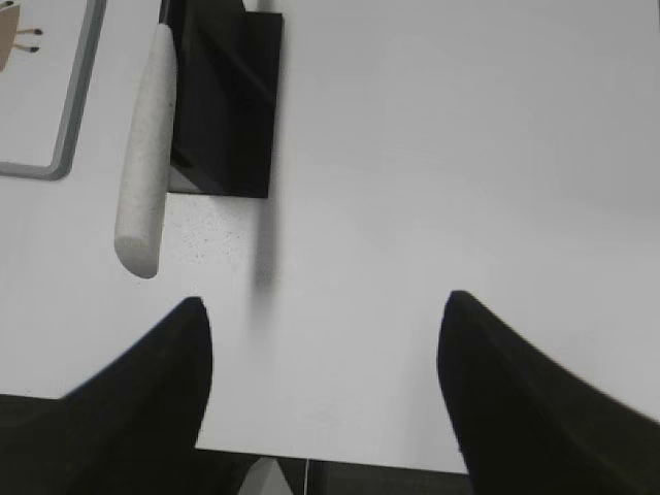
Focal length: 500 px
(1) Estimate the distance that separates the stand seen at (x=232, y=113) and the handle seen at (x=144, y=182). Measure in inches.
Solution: 5.9
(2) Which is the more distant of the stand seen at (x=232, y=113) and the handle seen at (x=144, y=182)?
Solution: stand
